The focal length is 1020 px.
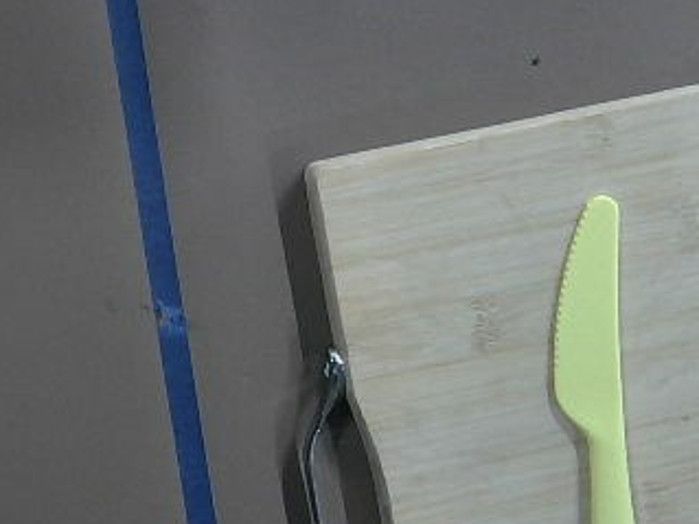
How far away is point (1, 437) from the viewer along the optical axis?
33.0cm

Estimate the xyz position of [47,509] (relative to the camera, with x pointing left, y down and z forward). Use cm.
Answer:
(10.1, 8.3, 33.6)

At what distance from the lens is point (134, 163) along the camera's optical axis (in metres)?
0.328

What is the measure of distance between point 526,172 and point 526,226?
0.018m

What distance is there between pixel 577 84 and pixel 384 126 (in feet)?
0.224

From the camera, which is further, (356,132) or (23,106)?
(356,132)

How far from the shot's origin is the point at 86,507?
0.339 m

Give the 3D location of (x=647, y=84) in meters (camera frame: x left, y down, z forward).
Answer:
(-0.102, -0.061, 0.362)

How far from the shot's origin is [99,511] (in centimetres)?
34.0

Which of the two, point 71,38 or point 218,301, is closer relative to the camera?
point 71,38

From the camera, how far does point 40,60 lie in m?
0.317

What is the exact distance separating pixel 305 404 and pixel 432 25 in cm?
13.5

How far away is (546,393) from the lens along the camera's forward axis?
353 millimetres

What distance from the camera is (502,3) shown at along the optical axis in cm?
34.8

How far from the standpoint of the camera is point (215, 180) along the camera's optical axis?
0.335 meters

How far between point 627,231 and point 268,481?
5.78 inches

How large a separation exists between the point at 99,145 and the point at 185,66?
0.038m

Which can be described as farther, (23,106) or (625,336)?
(625,336)

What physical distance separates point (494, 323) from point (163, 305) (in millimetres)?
110

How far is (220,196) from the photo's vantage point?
13.21 inches

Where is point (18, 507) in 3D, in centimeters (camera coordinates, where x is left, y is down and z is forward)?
(11.0, 8.2, 33.4)
